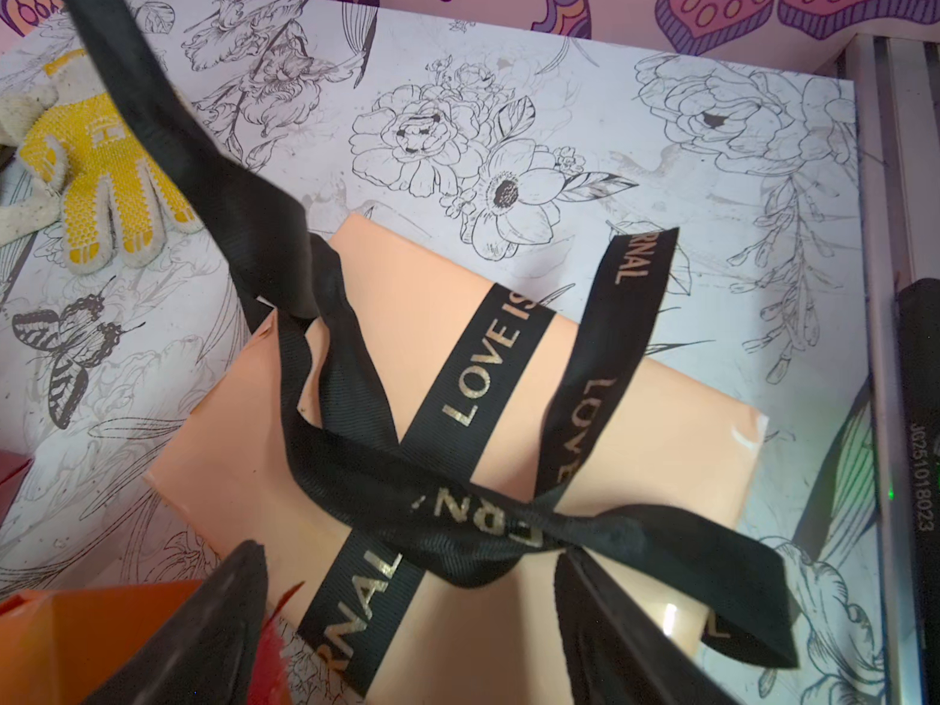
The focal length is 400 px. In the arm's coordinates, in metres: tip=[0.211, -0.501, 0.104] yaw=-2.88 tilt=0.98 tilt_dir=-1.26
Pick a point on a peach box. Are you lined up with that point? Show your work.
Peach box: at (667, 433)
Going straight down, the gripper lands at: (420, 567)
Error right in the image ≈ 0.076 m
Error up in the image ≈ 0.032 m
Image right, in the arm's axes = (cos(yaw), sin(yaw)) = (cos(-2.88), sin(-2.88)) = (-0.966, -0.259)
Image up, in the arm's axes = (-sin(yaw), cos(yaw)) = (0.259, -0.966)
Move = error right × image right + error up × image up = 0.076 × (-0.966, -0.259) + 0.032 × (0.259, -0.966) = (-0.065, -0.051) m
Target = tip + move = (0.211, -0.501) + (-0.065, -0.051) = (0.146, -0.552) m
Distance to move = √((-0.065)² + (-0.051)²) = 0.083 m
Lined up (within 0.02 m)? 0.083 ≥ 0.02, so no
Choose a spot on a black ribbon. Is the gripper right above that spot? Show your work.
Black ribbon: at (487, 371)
Going straight down, the gripper lands at: (420, 567)
Error right in the image ≈ 0.024 m
Error up in the image ≈ 0.057 m
Image right, in the arm's axes = (cos(yaw), sin(yaw)) = (cos(-2.88), sin(-2.88)) = (-0.966, -0.259)
Image up, in the arm's axes = (-sin(yaw), cos(yaw)) = (0.259, -0.966)
Move = error right × image right + error up × image up = 0.024 × (-0.966, -0.259) + 0.057 × (0.259, -0.966) = (-0.008, -0.061) m
Target = tip + move = (0.211, -0.501) + (-0.008, -0.061) = (0.203, -0.562) m
Distance to move = √((-0.008)² + (-0.061)²) = 0.062 m
Lined up (within 0.02 m)? 0.062 ≥ 0.02, so no
